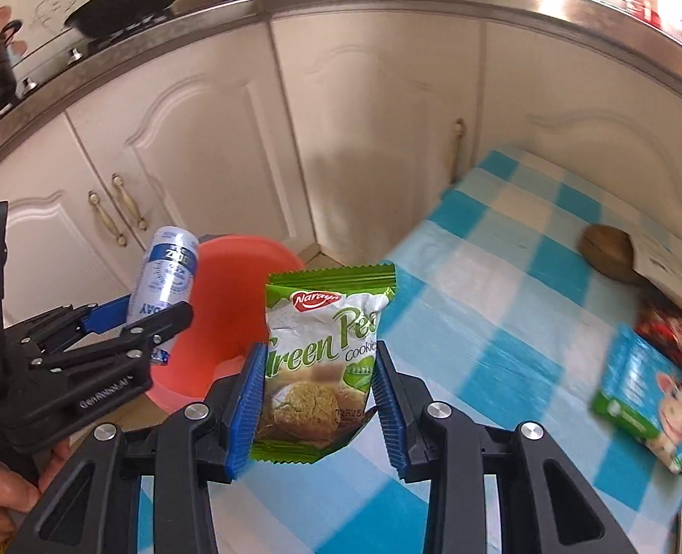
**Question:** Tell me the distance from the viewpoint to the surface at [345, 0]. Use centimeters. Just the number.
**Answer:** 33.5

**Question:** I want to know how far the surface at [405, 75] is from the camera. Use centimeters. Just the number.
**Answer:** 38.8

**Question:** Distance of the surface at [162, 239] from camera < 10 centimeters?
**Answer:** No.

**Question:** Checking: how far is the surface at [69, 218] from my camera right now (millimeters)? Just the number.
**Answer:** 387

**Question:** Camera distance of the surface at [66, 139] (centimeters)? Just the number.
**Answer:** 31.9

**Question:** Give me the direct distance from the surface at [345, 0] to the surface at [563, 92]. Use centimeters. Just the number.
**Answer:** 32.6

